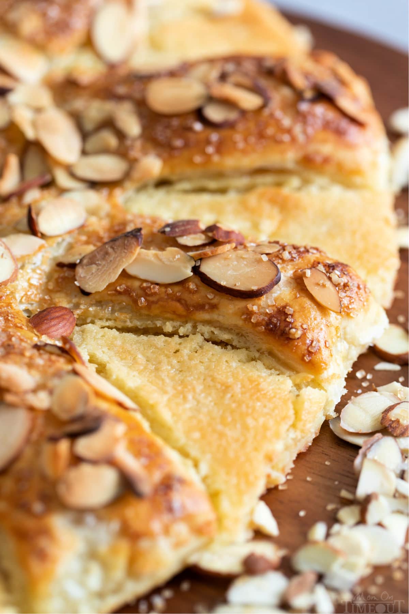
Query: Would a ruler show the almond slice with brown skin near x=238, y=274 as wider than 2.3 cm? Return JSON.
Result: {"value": false}
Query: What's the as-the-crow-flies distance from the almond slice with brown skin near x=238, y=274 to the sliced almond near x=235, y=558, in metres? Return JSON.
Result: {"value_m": 0.073}
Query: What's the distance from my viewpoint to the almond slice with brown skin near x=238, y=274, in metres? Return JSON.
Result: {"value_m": 0.266}
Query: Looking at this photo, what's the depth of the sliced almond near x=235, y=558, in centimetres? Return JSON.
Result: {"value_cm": 23.2}
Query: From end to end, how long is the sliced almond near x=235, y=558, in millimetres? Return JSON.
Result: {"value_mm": 20}
